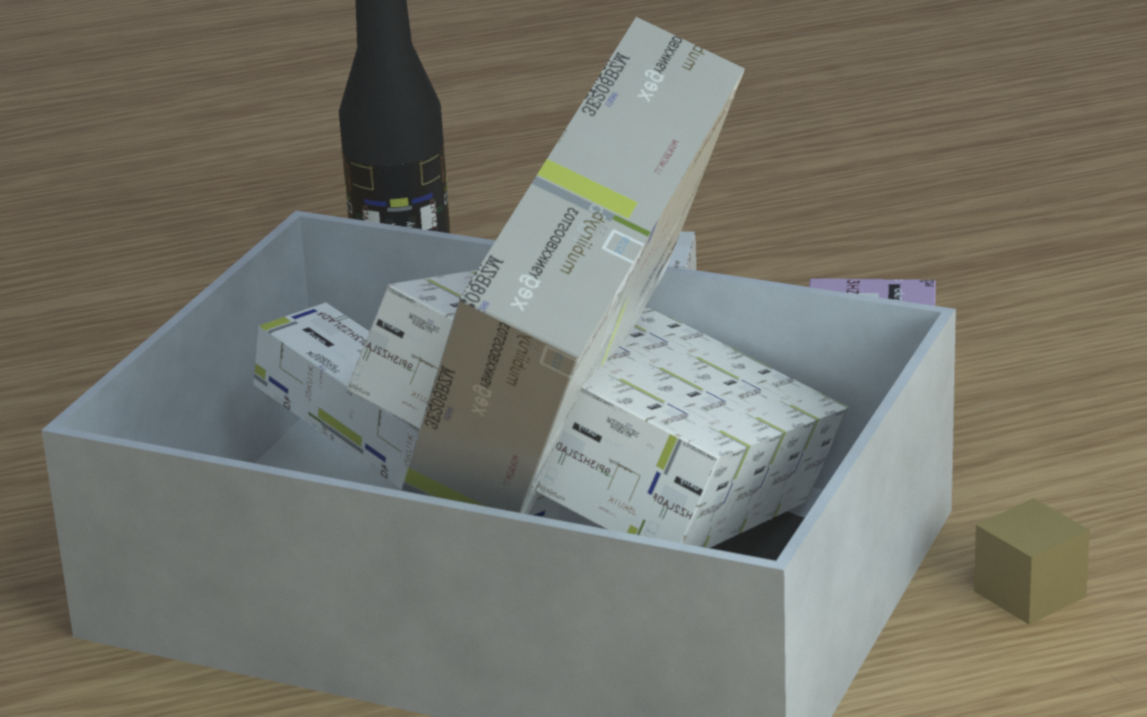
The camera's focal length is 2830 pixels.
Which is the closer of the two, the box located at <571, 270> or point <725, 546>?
the box located at <571, 270>
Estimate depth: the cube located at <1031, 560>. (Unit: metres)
1.38 meters
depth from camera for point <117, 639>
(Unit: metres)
1.41 meters
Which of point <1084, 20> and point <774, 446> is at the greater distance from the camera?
point <1084, 20>
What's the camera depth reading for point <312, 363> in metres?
1.43 meters
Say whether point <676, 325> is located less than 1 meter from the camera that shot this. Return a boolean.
false
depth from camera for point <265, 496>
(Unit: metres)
1.33 meters
